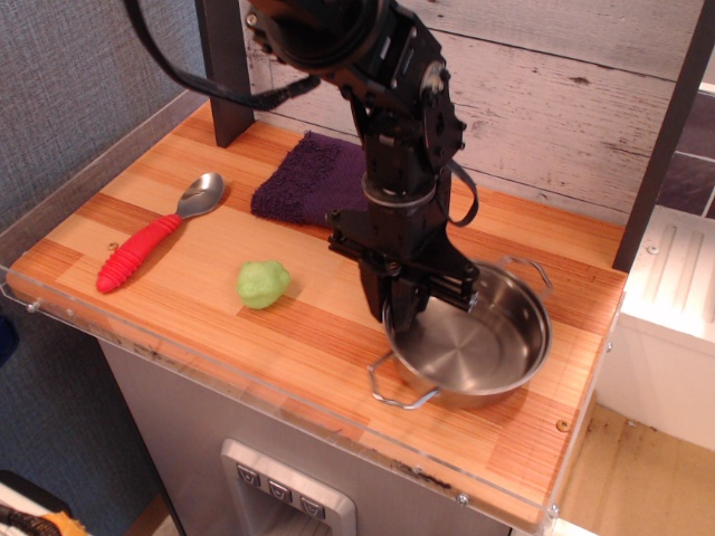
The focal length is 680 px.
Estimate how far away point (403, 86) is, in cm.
28.4
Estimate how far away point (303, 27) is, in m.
0.231
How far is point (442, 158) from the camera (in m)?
0.352
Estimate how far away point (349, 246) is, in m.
0.427
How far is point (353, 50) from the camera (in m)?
0.239
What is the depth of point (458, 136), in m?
0.363
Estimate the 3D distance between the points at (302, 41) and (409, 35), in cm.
5.9
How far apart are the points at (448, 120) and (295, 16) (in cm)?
13.7
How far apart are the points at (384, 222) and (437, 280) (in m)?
0.051
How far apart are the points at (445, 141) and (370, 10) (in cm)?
12.1
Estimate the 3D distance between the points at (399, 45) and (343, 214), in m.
0.153
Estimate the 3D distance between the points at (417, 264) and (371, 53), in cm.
16.9
